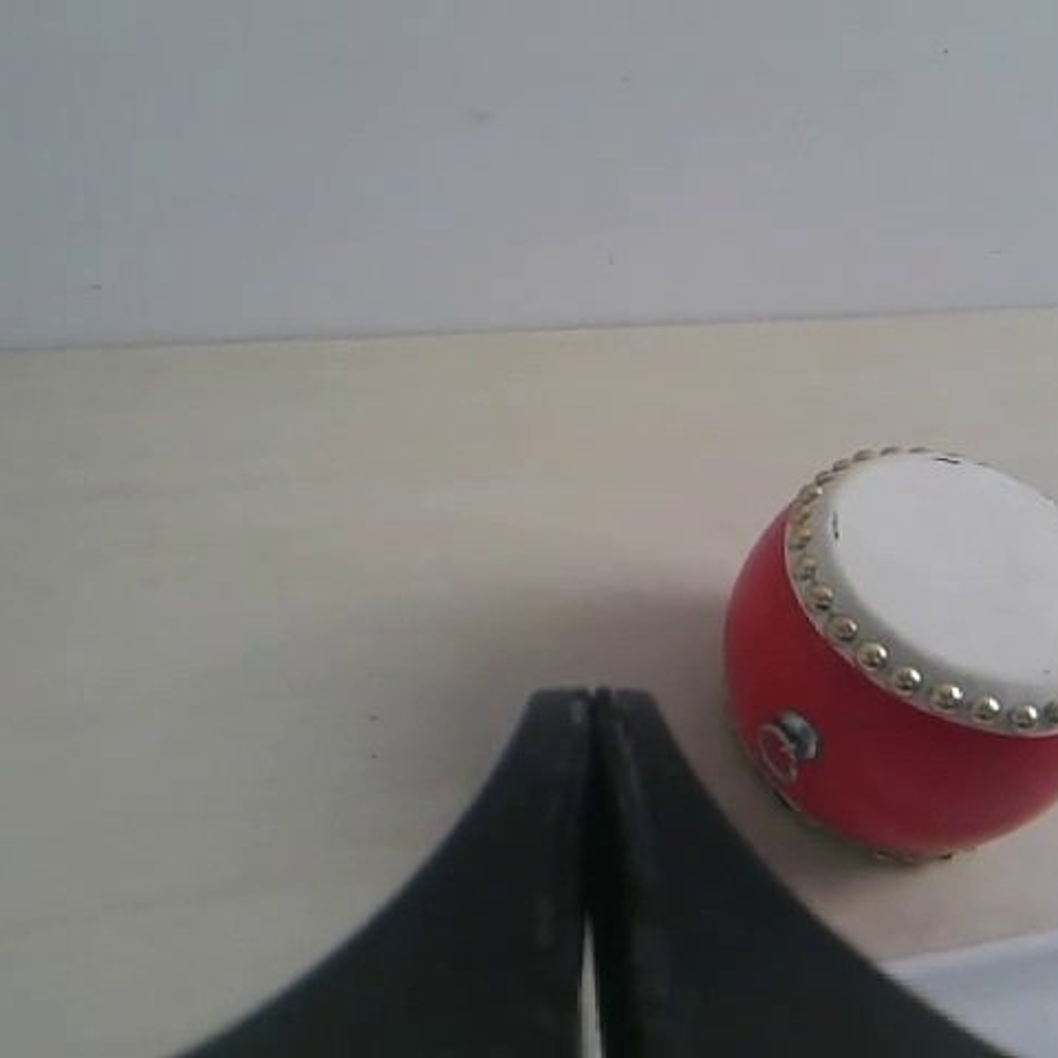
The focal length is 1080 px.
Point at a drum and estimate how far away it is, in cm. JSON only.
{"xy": [926, 655], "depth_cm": 35.5}
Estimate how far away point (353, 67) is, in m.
0.500
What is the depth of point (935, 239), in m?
0.682
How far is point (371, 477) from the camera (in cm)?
52.5
